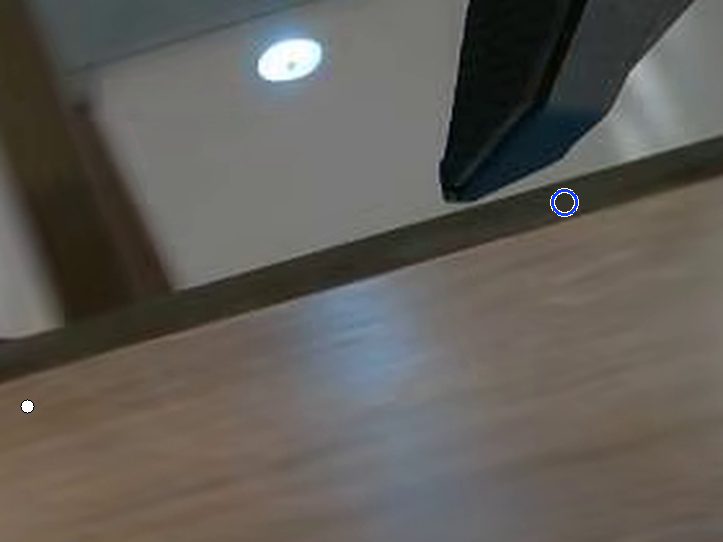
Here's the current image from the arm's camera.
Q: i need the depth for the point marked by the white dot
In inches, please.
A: 14.1 in.
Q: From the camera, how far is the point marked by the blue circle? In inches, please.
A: 13.8 in.
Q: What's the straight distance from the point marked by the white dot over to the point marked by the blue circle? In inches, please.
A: 7.5 in.
